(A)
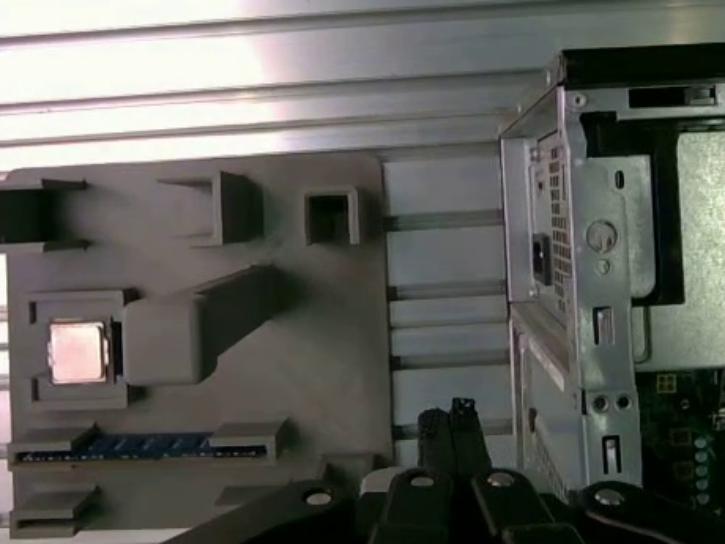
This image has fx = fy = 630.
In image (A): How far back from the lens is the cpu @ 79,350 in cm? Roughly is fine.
34cm.

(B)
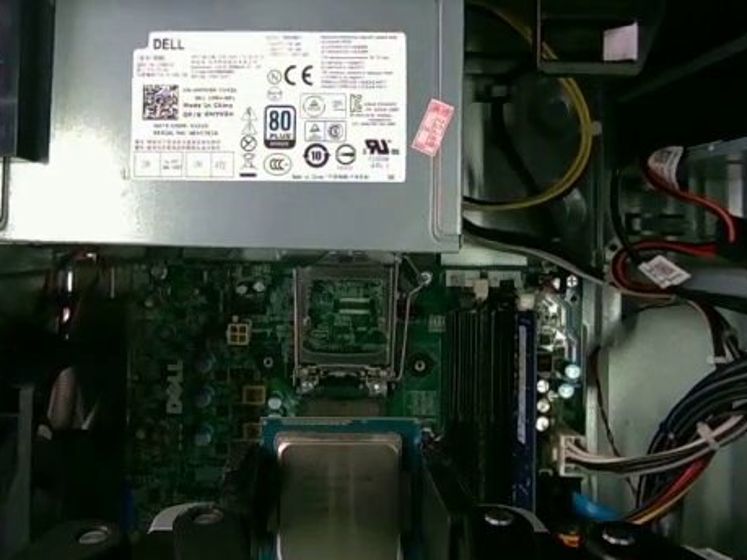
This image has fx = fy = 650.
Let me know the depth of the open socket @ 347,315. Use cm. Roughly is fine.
32cm.

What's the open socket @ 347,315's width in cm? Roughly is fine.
5cm.

